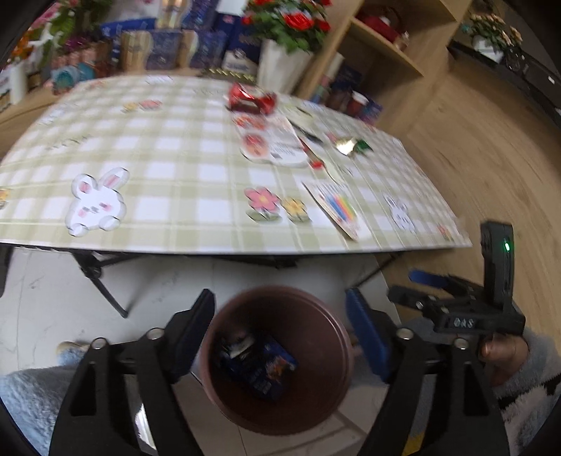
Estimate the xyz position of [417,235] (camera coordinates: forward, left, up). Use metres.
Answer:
(0.353, -0.265, -0.005)

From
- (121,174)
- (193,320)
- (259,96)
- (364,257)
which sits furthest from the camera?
(364,257)

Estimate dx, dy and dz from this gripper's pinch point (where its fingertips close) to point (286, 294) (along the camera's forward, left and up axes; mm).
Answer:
(240, -13, -72)

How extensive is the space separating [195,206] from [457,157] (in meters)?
0.923

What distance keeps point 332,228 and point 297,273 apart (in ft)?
1.877

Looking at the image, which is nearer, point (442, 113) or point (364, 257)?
point (442, 113)

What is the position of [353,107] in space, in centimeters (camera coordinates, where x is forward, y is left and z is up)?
(72.9, -30.1, 50.6)

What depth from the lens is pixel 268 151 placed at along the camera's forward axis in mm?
314

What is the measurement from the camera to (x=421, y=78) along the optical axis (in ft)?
1.862

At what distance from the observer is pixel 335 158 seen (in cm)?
40.1

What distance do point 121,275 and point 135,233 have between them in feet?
1.827

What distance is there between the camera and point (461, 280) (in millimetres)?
204

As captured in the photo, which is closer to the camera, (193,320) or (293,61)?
(193,320)

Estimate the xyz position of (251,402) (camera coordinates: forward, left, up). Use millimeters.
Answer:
(347, 57, -354)

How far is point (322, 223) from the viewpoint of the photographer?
267 millimetres

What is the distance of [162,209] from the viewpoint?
0.642 ft

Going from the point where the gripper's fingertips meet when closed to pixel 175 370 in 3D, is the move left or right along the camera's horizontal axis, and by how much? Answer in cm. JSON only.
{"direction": "left", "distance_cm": 3.7}

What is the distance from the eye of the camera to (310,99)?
0.671 meters

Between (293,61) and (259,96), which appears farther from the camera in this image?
(293,61)

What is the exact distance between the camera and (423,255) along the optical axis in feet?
2.522

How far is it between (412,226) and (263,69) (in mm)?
647

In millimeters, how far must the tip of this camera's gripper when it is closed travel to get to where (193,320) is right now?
60

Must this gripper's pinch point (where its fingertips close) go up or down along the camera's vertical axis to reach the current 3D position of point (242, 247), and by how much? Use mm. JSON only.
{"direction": "up", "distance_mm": 21}

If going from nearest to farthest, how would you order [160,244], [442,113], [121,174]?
[160,244]
[121,174]
[442,113]

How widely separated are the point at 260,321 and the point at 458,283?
40.0 cm

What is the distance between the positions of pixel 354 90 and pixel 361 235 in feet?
3.194

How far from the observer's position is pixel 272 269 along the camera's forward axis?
79.0 cm
